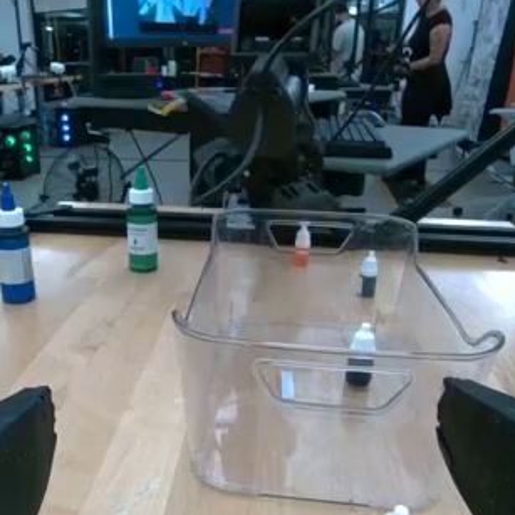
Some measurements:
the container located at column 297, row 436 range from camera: 27.7 cm.
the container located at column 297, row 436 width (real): 14.4 cm.
